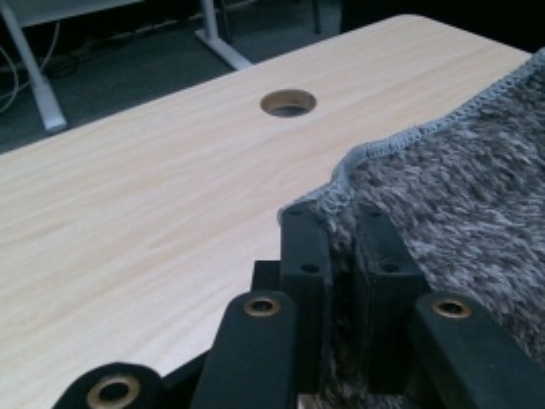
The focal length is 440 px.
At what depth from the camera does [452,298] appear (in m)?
0.070

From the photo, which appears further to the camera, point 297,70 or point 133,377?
point 297,70

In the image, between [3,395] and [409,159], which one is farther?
[3,395]

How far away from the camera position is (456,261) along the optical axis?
0.311 ft

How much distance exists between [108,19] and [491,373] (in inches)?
93.68

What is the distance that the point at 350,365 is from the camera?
0.275ft

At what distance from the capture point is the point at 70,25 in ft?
6.587

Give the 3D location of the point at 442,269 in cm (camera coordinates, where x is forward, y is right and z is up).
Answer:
(9.4, 3.7, -1.4)

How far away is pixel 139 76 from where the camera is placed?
188.0 cm

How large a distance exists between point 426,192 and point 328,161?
226 mm

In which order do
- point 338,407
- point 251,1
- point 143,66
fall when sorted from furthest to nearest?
point 251,1 → point 143,66 → point 338,407

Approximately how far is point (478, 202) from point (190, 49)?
6.980 feet

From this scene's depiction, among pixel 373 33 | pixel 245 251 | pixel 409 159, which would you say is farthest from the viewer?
pixel 373 33

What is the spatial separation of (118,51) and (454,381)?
2268 millimetres

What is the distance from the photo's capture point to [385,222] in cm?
9.0

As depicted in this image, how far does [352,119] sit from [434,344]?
0.327 metres

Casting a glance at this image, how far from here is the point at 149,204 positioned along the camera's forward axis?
305 millimetres

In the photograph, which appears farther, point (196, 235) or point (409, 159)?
point (196, 235)

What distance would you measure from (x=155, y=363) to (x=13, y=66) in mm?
1974

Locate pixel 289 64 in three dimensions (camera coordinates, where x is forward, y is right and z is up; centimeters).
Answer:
(45.5, 1.8, 14.3)

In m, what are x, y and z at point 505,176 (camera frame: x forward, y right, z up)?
(0.107, 0.058, 0.007)

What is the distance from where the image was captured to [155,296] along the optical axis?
0.247 m

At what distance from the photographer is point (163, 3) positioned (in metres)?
2.255
